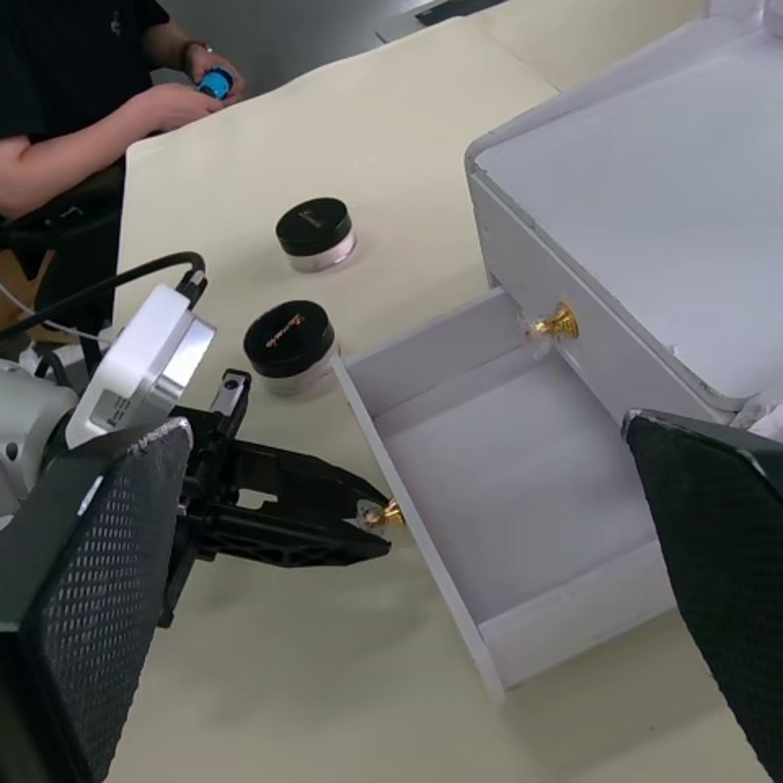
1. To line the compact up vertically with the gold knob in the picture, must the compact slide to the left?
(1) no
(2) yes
1
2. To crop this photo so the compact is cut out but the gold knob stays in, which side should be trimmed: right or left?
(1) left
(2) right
1
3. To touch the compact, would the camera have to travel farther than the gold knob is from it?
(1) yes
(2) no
1
